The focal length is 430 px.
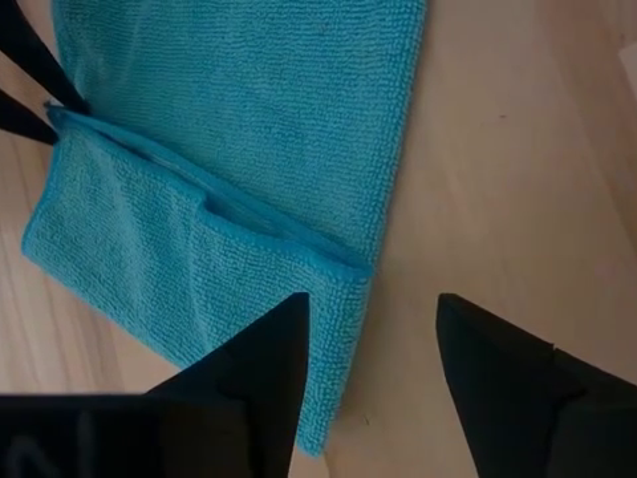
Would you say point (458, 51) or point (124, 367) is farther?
point (124, 367)

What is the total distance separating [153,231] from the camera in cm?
19.7

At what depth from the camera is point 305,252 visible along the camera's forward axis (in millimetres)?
157

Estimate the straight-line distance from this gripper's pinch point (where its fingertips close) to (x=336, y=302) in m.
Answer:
0.044

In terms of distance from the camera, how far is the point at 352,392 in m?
0.166

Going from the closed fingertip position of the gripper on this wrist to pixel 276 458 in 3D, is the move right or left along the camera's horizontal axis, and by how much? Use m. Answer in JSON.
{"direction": "left", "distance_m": 0.024}

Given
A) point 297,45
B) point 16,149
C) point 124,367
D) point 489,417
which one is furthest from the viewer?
point 16,149

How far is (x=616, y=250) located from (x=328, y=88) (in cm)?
11.0

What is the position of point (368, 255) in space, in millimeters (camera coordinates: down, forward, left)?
(6, 156, -18)

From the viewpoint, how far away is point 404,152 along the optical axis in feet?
0.503

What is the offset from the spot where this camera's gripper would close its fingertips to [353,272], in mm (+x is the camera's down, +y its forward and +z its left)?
(-8, 42, 4)

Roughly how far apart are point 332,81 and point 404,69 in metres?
0.027

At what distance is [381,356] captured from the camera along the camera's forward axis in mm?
160

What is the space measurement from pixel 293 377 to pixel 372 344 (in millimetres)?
83

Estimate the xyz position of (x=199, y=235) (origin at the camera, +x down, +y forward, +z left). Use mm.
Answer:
(-1, 180, 49)

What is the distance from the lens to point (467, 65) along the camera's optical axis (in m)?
0.141

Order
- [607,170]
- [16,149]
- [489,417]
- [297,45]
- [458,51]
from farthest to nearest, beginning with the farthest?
[16,149]
[297,45]
[458,51]
[607,170]
[489,417]

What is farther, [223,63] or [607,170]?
[223,63]

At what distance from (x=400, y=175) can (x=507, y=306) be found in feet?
0.190

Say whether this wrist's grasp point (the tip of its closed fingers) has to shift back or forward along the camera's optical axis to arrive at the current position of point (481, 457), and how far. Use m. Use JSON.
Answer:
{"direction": "back", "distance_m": 0.027}

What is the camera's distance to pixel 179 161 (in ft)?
0.622

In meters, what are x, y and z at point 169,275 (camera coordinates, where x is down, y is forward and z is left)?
(0.016, 0.192, 0.065)

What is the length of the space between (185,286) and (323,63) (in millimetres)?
107

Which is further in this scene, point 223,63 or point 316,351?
point 223,63

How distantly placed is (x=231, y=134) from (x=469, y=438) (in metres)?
0.144

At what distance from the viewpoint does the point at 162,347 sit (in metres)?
0.200

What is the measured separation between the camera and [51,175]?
23.8cm
